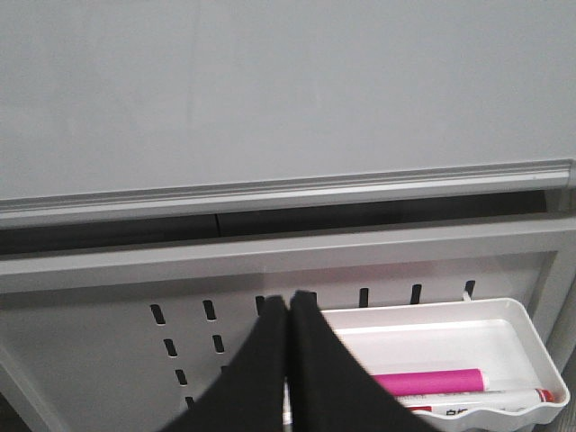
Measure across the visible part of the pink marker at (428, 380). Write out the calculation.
Physical size ≈ 1.4 cm
Edge pixels: (428, 372), (429, 393)
Size in pixels = √((429 - 428)² + (393 - 372)²) = 21 px
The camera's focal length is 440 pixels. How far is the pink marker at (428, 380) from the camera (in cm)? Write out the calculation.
Distance = focal length × physical size / size in pixels = 440 × 1.4 / 21 = 29.3 cm
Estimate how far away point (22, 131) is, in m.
0.243
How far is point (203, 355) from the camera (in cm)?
37.8
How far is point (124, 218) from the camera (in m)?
0.278
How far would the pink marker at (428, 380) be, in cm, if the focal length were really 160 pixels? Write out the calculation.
Distance = focal length × physical size / size in pixels = 160 × 1.4 / 21 = 10.7 cm
